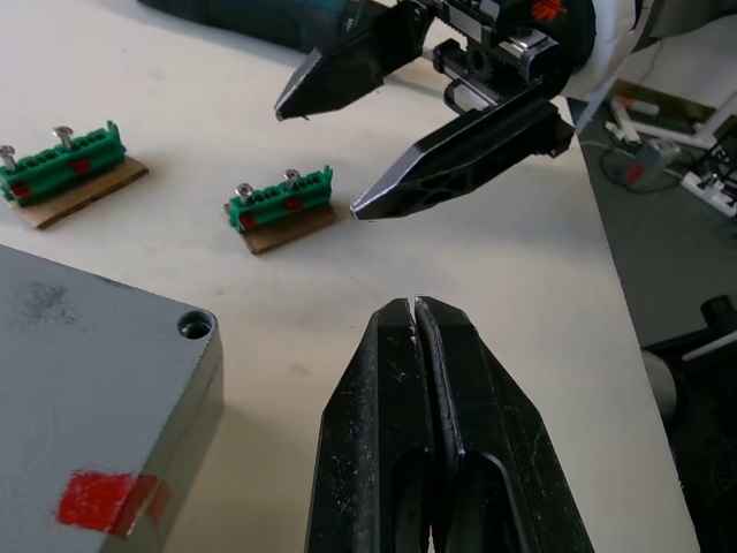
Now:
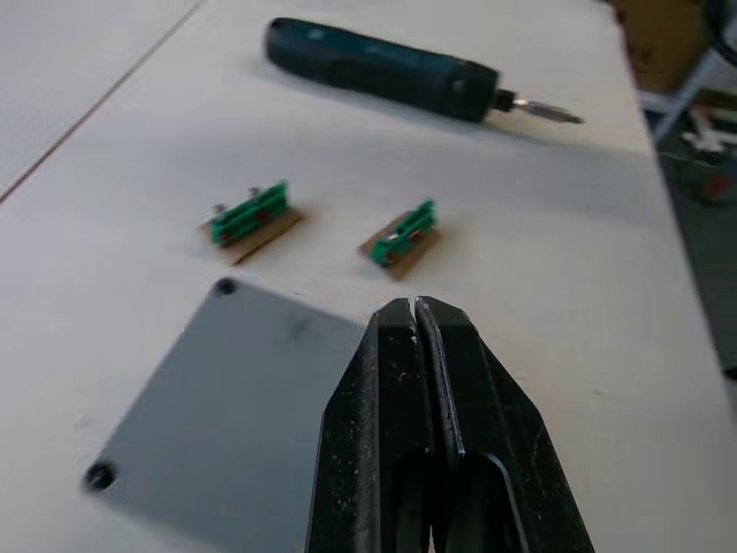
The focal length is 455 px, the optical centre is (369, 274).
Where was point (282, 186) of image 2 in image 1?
[112, 129]
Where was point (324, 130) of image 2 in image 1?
[188, 74]
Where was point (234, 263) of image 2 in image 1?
[37, 226]
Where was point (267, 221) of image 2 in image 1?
[93, 177]
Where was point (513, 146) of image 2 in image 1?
[418, 101]
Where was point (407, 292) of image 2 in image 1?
[274, 263]
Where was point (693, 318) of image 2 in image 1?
[612, 290]
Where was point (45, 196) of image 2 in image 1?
out of view
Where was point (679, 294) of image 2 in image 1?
[598, 263]
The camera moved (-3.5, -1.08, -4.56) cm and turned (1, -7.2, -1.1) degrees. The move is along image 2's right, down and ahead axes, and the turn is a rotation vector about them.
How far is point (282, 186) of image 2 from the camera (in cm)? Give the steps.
In image 1: (112, 129)
Lens distortion: small
With the camera's turn undone = (112, 129) rotated by (-1, 7.2, 1.1) degrees = (186, 142)
Parallax in x = 186 - 282 = -96 px
Pixels from centre = 186 - 369 = -183 px
Depth = (focal length * move right - pixels from centre * move ahead) / parallax = (455 * (-3.5) - (-183) * (-4.56)) / (-96) = (-1592.5 - 834.48) / (-96) = -2426.98 / (-96) = 25.3 cm
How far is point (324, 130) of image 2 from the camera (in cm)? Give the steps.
In image 1: (188, 74)
Lens distortion: small
With the camera's turn undone = (188, 74) rotated by (-1, 7.2, 1.1) degrees = (256, 88)
Parallax in x = 256 - 324 = -68 px
Pixels from centre = 256 - 369 = -113 px
Depth = (focal length * move right - pixels from centre * move ahead) / parallax = (455 * (-3.5) - (-113) * (-4.56)) / (-68) = (-1592.5 - 515.28) / (-68) = -2107.78 / (-68) = 31.0 cm
